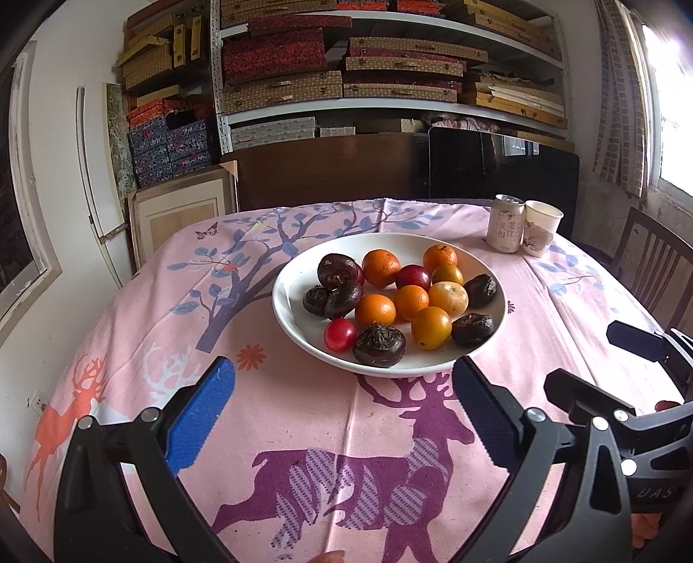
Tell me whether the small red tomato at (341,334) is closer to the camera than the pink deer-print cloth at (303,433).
nope
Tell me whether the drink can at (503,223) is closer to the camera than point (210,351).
nope
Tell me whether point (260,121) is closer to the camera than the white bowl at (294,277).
nope
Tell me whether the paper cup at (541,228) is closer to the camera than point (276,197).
yep
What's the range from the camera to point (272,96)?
The depth is 0.908 metres.
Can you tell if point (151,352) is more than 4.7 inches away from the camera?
yep
